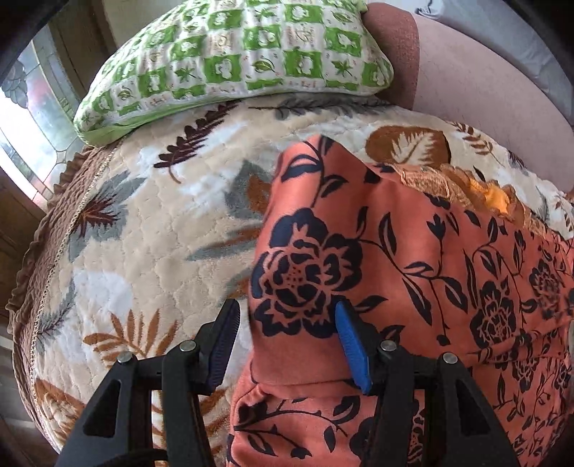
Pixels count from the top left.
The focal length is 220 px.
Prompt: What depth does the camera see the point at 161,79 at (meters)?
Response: Around 0.184m.

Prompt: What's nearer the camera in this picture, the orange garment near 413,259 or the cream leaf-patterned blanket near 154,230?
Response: That's the orange garment.

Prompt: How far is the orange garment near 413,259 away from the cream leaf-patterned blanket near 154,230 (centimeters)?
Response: Approximately 22.0cm.

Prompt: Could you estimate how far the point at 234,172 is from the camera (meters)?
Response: It's roughly 0.204m from the lens.

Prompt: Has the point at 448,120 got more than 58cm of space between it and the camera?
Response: No

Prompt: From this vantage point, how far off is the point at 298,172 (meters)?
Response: The point at 298,172 sits about 0.137m away.

